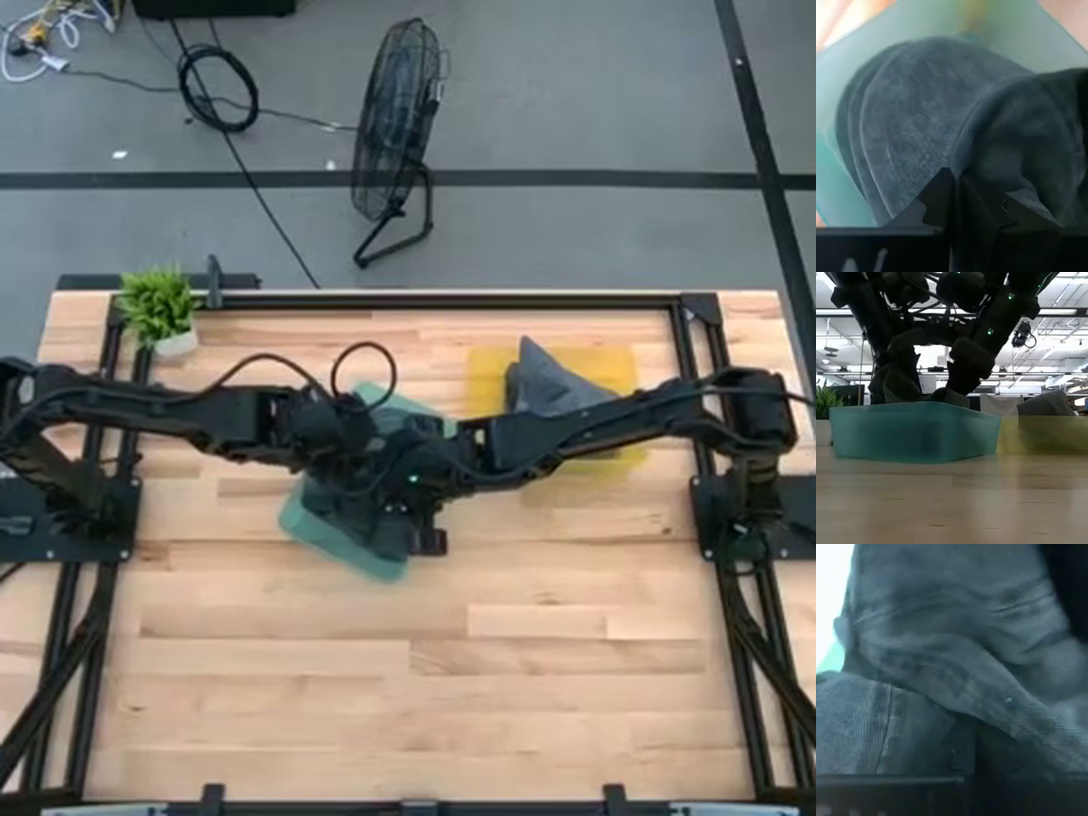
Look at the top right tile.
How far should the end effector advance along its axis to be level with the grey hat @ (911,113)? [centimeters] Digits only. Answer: 4.2
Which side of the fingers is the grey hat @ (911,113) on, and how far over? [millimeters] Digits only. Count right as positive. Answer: -24
